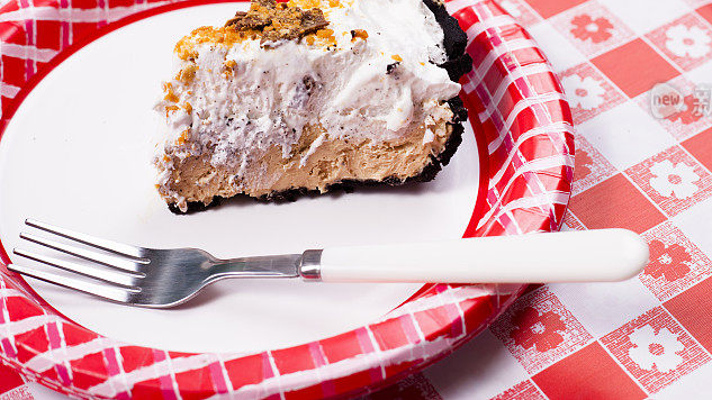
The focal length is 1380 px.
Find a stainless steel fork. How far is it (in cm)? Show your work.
Pixel: (327, 264)
Edge pixels: (12, 269), (647, 255)
Apparent size = sqrt((647 - 12)^2 + (269 - 255)^2) = 635 px
Real size ≈ 19.5 cm
Depth = focal length * real size / apparent size = 1380 * 19.5 / 635 = 42.4 cm
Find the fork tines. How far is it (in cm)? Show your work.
Pixel: (89, 252)
Edge pixels: (12, 248), (143, 276)
Apparent size = sqrt((143 - 12)^2 + (276 - 248)^2) = 134 px
Real size ≈ 4.2 cm
Depth = focal length * real size / apparent size = 1380 * 4.2 / 134 = 43.3 cm
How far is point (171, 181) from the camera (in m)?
0.463
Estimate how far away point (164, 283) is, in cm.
43.7
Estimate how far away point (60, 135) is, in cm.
48.6
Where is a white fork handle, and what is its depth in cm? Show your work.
Pixel: (494, 258)
Edge pixels: (321, 265), (647, 254)
Apparent size = sqrt((647 - 321)^2 + (265 - 254)^2) = 326 px
Real size ≈ 9.9 cm
Depth = focal length * real size / apparent size = 1380 * 9.9 / 326 = 41.9 cm
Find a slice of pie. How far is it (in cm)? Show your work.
Pixel: (313, 96)
Edge pixels: (158, 145), (468, 55)
Apparent size = sqrt((468 - 158)^2 + (145 - 55)^2) = 323 px
Real size ≈ 10.9 cm
Depth = focal length * real size / apparent size = 1380 * 10.9 / 323 = 46.6 cm
